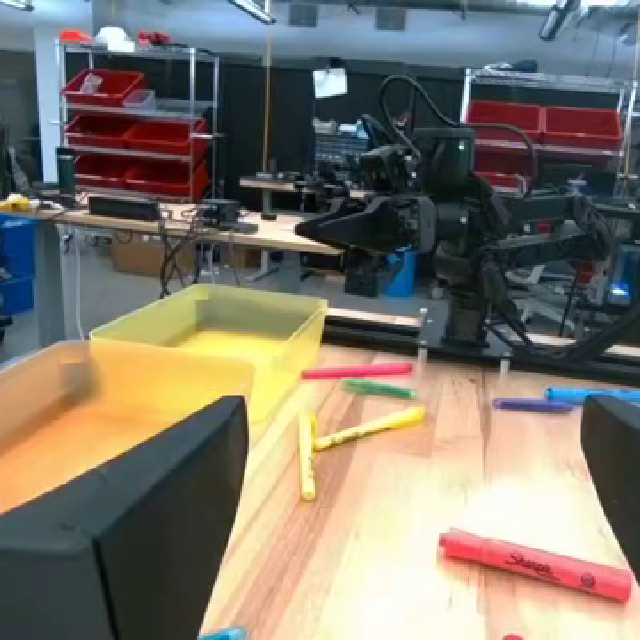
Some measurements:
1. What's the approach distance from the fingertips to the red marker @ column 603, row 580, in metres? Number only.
0.189
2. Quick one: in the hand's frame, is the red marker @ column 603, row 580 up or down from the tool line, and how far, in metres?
down by 0.220
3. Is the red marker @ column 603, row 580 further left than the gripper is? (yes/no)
No
